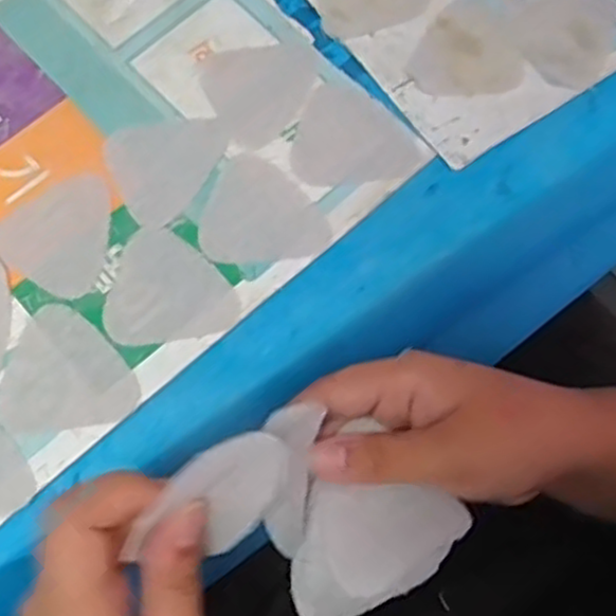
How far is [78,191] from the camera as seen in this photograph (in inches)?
15.12

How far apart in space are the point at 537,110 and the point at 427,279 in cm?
10.8

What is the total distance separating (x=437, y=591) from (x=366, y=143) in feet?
0.76

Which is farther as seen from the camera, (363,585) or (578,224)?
(578,224)

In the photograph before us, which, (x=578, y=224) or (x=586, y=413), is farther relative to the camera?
(x=578, y=224)

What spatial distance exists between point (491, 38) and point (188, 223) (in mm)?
189

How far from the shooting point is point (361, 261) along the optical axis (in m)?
0.37

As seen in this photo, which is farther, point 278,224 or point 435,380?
point 278,224

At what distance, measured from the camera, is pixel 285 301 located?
0.36m

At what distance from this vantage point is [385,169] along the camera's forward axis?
38.3 centimetres

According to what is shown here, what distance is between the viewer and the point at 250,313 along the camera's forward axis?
35.6 cm

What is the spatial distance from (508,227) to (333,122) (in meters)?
0.10

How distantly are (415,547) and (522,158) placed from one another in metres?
0.20

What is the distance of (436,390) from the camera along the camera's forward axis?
0.29 m

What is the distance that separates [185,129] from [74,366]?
5.32 inches

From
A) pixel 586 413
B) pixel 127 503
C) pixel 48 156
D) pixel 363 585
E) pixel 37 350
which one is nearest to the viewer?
pixel 127 503

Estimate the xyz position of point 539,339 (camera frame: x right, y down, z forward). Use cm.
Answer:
(15.0, 2.0, 49.4)

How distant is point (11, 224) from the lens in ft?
1.24

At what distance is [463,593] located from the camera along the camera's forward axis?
37.7 cm

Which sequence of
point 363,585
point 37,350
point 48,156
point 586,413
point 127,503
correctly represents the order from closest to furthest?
point 127,503, point 363,585, point 586,413, point 37,350, point 48,156

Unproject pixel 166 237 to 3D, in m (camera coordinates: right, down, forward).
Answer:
(-0.068, -0.034, 0.373)

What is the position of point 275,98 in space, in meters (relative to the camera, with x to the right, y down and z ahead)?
(-0.017, -0.109, 0.402)

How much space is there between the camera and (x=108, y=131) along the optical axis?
396 mm
